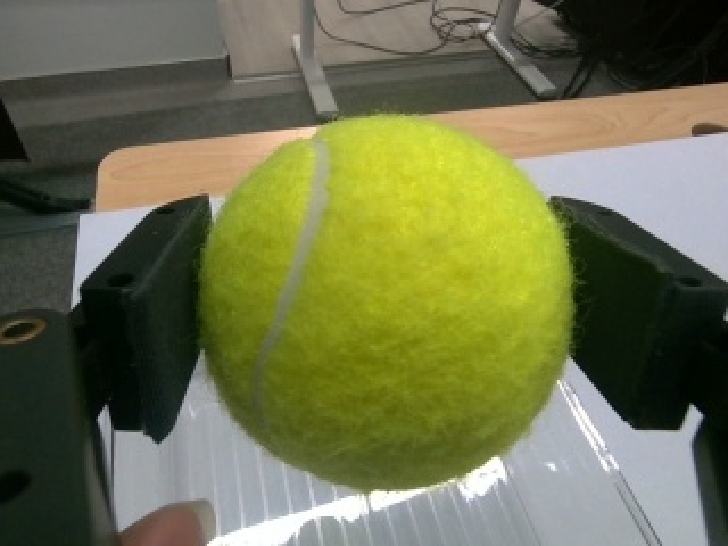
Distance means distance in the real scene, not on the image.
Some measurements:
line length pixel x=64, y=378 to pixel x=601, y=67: 89.4 in
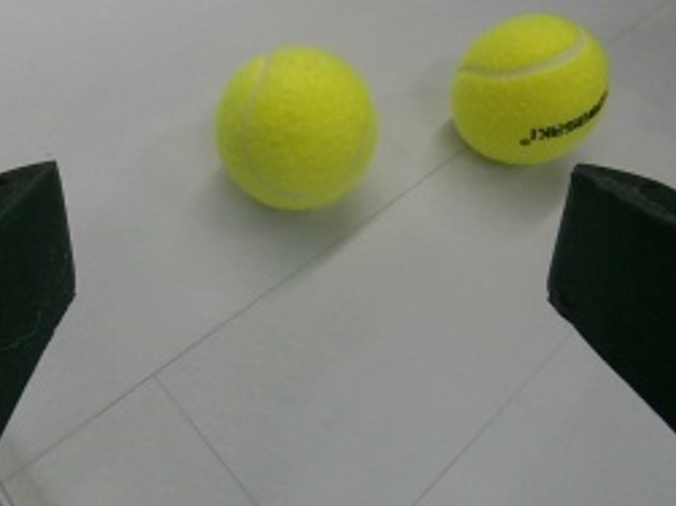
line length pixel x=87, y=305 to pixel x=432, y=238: 5.8 in
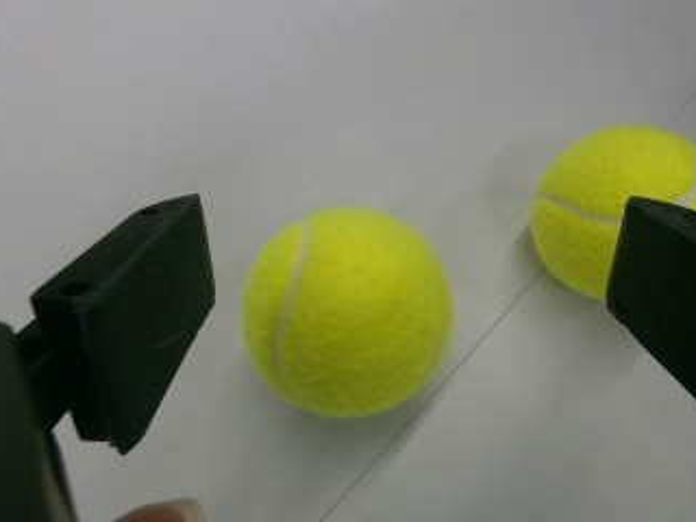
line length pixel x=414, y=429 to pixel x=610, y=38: 10.2 in
